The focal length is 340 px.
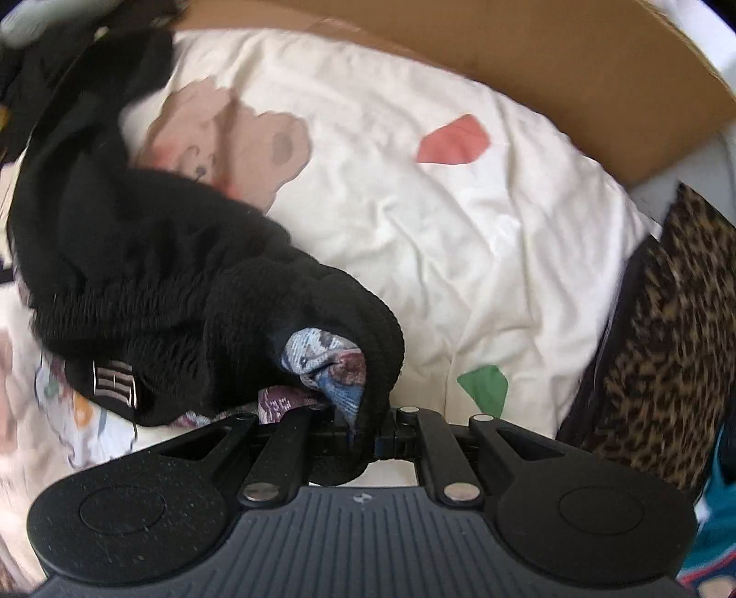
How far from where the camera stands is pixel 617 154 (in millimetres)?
266

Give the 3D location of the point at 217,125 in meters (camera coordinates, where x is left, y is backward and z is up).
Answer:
(0.149, -0.281, 0.185)

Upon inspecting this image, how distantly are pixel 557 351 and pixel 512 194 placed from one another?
14.6cm

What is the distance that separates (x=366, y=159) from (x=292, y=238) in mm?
97

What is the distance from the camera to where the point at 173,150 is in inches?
11.01

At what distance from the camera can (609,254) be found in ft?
0.894

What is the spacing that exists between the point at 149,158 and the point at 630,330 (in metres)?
0.491

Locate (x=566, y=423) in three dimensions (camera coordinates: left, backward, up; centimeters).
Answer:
(-18.1, -26.1, -10.3)

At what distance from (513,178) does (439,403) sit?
212 mm

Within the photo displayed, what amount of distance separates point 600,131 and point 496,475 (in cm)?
36.4

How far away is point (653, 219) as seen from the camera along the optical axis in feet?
0.957

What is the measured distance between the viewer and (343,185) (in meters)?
0.281

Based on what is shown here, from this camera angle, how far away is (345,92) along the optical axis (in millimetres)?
294

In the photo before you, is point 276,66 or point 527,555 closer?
point 527,555

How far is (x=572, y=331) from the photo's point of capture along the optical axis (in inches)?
10.47

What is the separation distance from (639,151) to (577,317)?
193 mm

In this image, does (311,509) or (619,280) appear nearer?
(311,509)

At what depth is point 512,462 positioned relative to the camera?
0.210 feet

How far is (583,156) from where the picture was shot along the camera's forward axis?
0.906ft

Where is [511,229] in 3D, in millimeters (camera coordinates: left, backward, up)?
(-125, -273, 71)
